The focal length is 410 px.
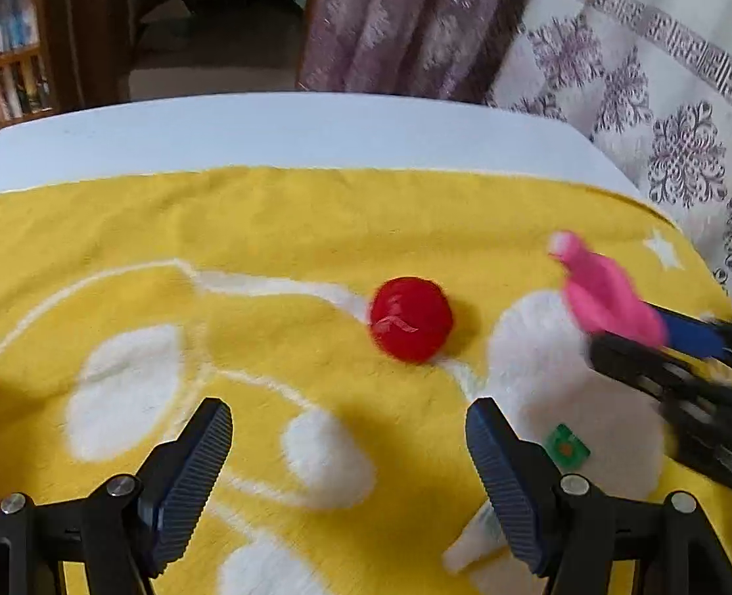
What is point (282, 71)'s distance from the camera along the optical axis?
6.731 ft

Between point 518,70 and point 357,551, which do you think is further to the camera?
point 518,70

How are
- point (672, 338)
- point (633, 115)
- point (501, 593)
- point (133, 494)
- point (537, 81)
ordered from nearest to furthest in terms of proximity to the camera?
1. point (133, 494)
2. point (501, 593)
3. point (672, 338)
4. point (633, 115)
5. point (537, 81)

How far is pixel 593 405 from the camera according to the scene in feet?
0.647

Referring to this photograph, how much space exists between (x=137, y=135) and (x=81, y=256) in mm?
162

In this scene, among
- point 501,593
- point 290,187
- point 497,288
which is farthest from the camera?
point 290,187

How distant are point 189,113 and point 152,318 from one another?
251 mm

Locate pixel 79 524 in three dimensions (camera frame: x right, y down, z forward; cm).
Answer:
(-6.0, 4.8, 5.9)

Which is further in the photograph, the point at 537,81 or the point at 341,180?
the point at 537,81

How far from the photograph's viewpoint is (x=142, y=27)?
201.6cm

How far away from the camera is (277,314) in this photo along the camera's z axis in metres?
0.198

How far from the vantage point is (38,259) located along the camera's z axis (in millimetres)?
189

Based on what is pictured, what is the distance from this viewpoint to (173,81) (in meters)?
1.827

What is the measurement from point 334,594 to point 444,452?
7.8cm

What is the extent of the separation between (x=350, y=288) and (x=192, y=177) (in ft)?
0.484

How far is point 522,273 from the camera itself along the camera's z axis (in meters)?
0.256

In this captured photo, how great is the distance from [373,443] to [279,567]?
0.067m

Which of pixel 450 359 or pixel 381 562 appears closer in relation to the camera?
pixel 381 562

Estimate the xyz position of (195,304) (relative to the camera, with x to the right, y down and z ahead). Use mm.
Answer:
(-86, 3, 191)

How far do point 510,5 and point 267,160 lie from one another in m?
0.514

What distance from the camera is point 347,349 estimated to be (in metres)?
0.194

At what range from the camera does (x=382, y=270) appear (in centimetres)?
23.2

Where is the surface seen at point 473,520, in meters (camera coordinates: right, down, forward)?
(0.045, 0.091, 0.144)
